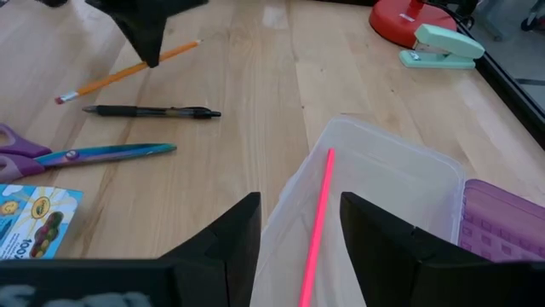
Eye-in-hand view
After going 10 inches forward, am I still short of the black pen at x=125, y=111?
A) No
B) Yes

A

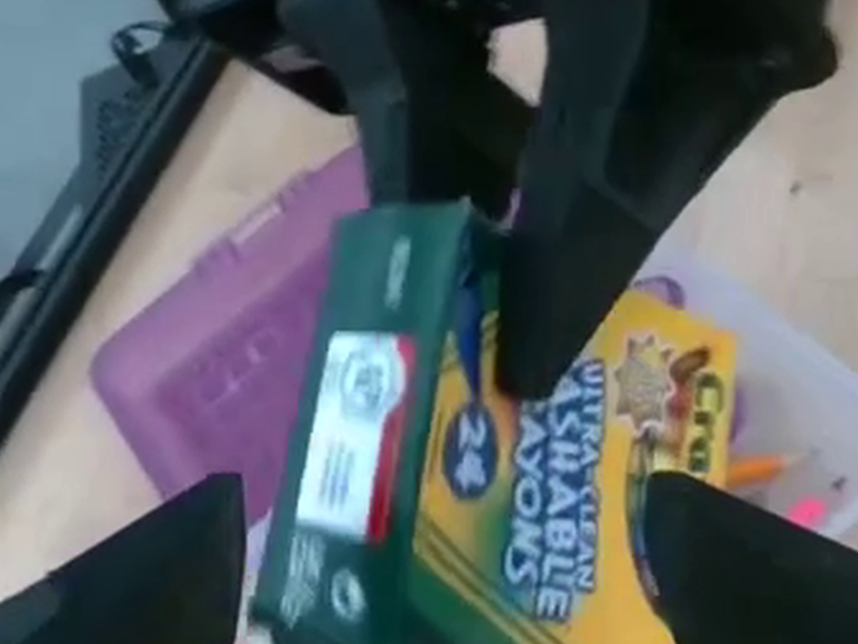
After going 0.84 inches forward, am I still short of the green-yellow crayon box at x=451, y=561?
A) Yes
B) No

B

